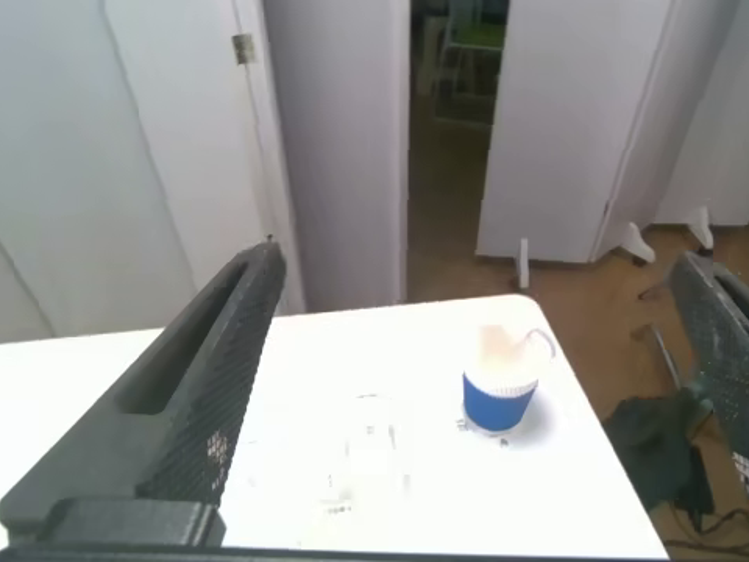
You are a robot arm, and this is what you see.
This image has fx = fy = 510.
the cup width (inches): 2.4
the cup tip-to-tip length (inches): 3.6
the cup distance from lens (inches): 17.6
